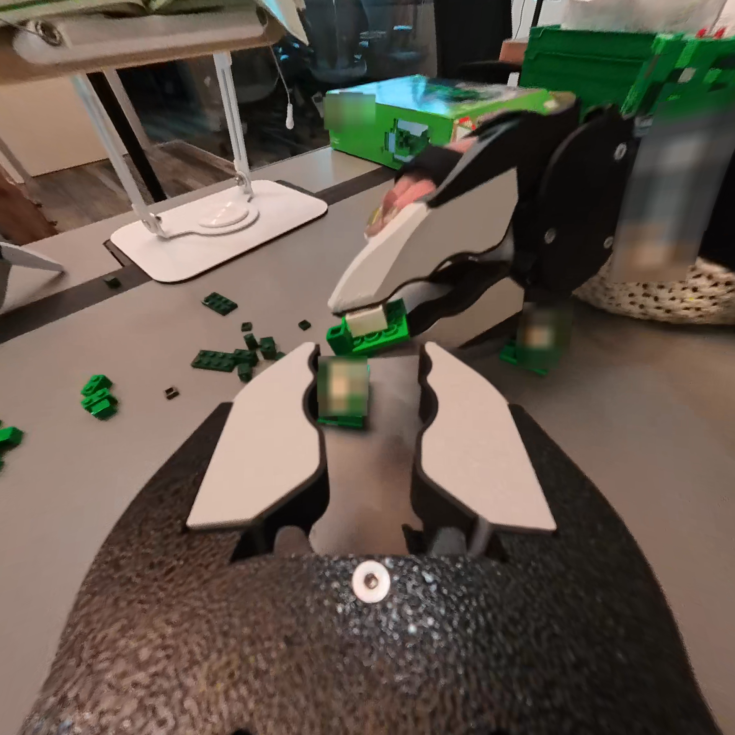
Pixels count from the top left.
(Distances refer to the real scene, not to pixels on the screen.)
need distance the spot at pixel (339, 203) to the spot at pixel (276, 78)
Approx. 2804 millimeters.

Quick one: depth of the spot at pixel (130, 545)?
Approx. 58 millimeters.

Report the depth value at the spot at pixel (339, 203).
Approx. 414 millimeters.

Tell me how far into the scene the spot at pixel (131, 325) sits, measured from the camera.
Approx. 266 millimeters.

From this vantage point, how far off is the spot at pixel (260, 521)?
Approx. 62 millimeters.

What depth does the camera see the spot at pixel (300, 30) at?
Approx. 313 millimeters.

Which one is more in the foreground, the spot at pixel (276, 78) or the spot at pixel (2, 410)?
The spot at pixel (2, 410).

